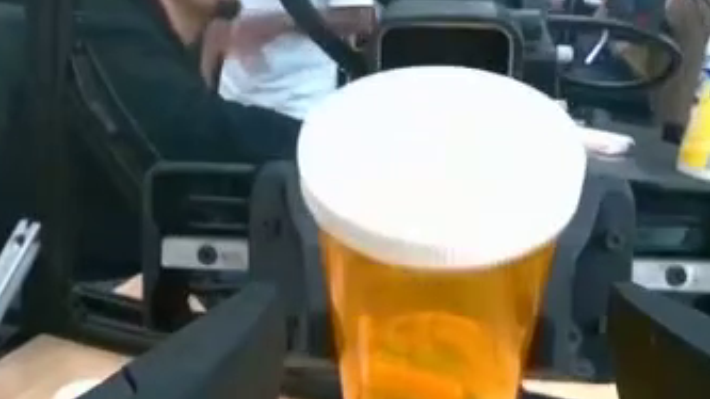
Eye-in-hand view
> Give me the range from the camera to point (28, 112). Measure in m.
Close to 0.603 meters.
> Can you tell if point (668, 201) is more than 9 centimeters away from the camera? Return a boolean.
True
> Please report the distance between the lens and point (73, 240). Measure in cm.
Around 64.1 centimeters.
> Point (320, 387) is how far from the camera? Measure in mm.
About 595 millimeters from the camera.
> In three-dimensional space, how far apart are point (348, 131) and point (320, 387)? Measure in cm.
Close to 51.0 centimeters.
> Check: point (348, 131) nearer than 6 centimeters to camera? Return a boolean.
False
